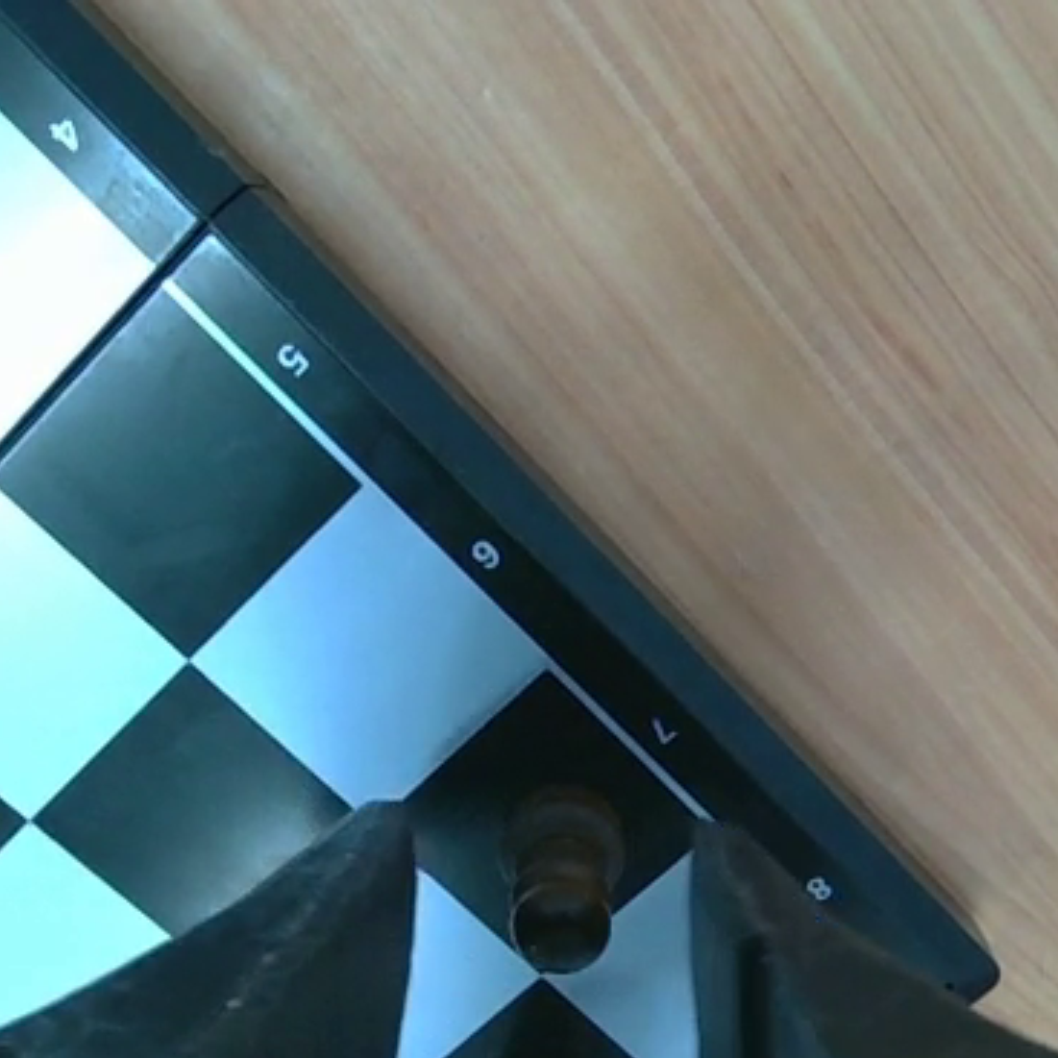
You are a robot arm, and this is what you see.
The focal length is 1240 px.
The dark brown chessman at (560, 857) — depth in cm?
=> 15.7
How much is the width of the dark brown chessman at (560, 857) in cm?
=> 1.3
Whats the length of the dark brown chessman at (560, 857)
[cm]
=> 2.3
